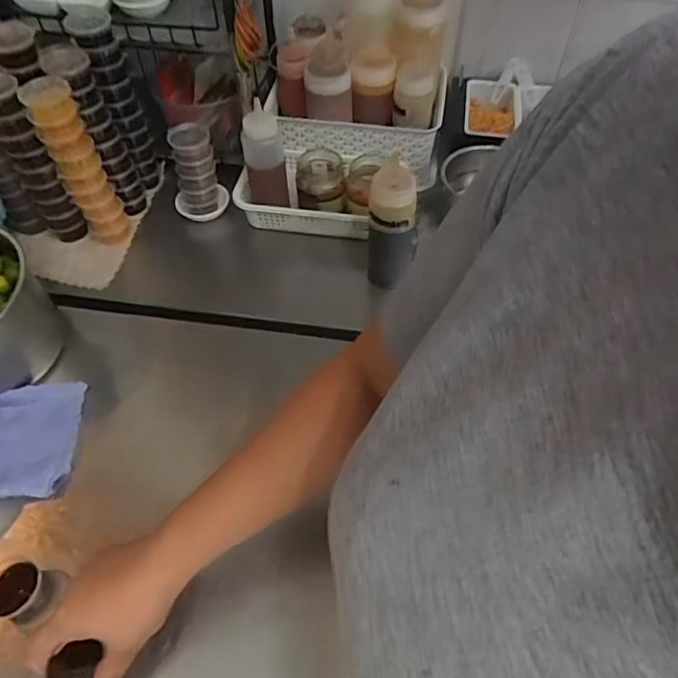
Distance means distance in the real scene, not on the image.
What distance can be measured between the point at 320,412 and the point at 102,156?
19.96 inches

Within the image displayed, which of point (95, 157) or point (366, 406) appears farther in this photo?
point (95, 157)

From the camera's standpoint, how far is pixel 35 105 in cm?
58.2

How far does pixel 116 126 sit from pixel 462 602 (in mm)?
729

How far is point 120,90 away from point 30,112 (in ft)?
0.471

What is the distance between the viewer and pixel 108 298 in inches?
27.53

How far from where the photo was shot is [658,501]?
0.165m

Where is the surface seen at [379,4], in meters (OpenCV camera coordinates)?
(0.054, -0.438, 0.706)

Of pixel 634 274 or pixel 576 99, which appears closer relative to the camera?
pixel 634 274

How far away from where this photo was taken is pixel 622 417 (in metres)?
0.173

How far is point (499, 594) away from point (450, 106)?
2.266 feet

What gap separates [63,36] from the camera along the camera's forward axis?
2.246ft

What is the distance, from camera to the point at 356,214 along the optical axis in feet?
2.298

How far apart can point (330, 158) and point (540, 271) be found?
57.4 centimetres

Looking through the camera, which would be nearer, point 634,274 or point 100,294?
point 634,274

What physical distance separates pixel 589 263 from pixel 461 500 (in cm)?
10.4

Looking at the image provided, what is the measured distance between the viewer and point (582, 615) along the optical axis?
170mm

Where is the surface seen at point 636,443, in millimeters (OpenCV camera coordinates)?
(93, 33, 167)

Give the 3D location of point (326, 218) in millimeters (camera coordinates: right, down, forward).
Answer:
(-16, -157, 710)

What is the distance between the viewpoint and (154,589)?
1.317 feet

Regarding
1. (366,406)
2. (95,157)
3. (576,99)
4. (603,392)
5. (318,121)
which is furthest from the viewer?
(318,121)

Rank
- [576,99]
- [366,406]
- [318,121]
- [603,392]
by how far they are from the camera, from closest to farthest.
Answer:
[603,392] < [576,99] < [366,406] < [318,121]

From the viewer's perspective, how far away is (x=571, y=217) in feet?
0.673
